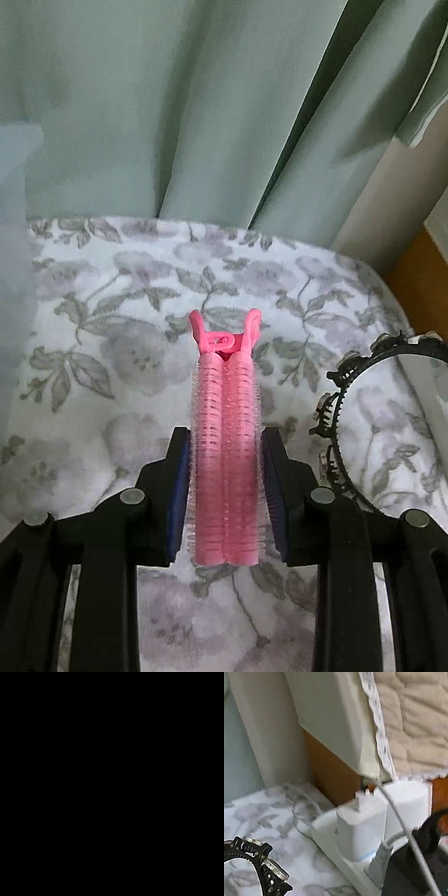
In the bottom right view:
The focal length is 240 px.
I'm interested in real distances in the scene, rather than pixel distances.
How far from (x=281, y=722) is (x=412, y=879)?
1.040 ft

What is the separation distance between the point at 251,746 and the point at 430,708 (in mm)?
293

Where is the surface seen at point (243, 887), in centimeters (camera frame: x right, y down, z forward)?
(-10.5, 11.9, 24.4)

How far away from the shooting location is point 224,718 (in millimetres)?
337

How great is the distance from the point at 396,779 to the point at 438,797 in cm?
11.0

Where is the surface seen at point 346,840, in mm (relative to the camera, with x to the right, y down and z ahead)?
(11, 52, 221)

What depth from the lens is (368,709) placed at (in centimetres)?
22.8

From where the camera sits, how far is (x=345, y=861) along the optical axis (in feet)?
0.762

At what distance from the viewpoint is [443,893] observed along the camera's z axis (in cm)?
16.0

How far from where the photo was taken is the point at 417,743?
9.89 inches

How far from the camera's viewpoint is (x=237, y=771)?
390 mm

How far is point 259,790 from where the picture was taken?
1.410ft

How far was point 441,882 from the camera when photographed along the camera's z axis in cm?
13.5

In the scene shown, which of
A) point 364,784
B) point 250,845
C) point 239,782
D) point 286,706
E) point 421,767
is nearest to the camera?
point 250,845

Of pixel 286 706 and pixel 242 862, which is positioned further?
pixel 286 706

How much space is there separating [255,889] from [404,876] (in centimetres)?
17.8

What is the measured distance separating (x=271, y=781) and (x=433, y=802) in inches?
11.12

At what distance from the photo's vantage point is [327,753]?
0.317m

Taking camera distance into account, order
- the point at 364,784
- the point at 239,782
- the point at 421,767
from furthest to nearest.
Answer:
the point at 239,782, the point at 421,767, the point at 364,784

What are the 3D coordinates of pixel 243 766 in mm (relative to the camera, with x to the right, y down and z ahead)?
(-157, -33, 394)

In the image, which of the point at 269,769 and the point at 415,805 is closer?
the point at 415,805

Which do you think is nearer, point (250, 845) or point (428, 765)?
point (250, 845)

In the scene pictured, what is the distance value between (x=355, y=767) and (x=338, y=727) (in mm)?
47
